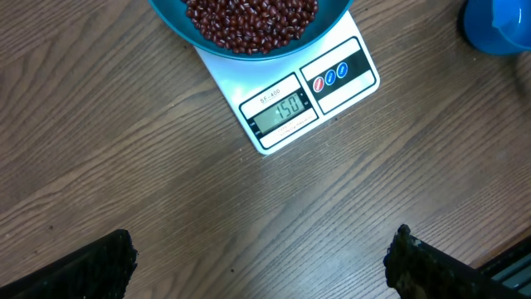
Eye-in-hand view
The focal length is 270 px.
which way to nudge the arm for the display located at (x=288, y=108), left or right right
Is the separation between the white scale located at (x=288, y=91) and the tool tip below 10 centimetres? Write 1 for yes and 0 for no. 0
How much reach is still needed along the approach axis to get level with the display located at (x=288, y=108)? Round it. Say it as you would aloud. twenty-one centimetres
